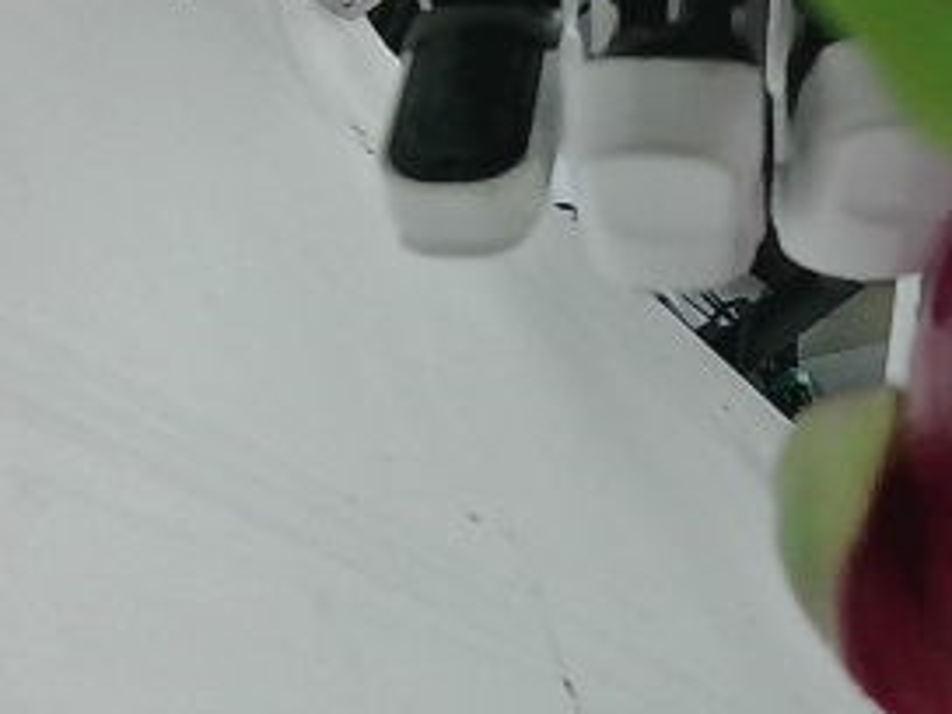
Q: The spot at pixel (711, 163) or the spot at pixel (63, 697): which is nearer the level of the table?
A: The spot at pixel (63, 697)
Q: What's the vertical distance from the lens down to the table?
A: Around 18.8cm
